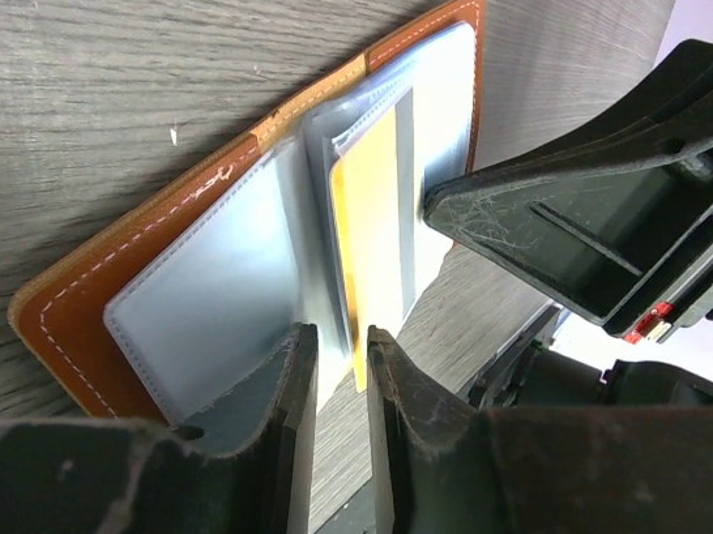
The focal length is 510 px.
The point at x=418, y=422 lies at roughly 7.7 cm from the camera.
Of the point at x=701, y=208 and the point at x=122, y=175, nearest the camera position is the point at x=122, y=175.
distance from the point at x=566, y=298 to the point at x=583, y=22 is roughly 18.8 cm
Between the point at x=566, y=298 and the point at x=43, y=65, the lens is nearest to the point at x=43, y=65.
The point at x=701, y=208 lies at a distance from the point at x=43, y=65 of about 18.8 cm.
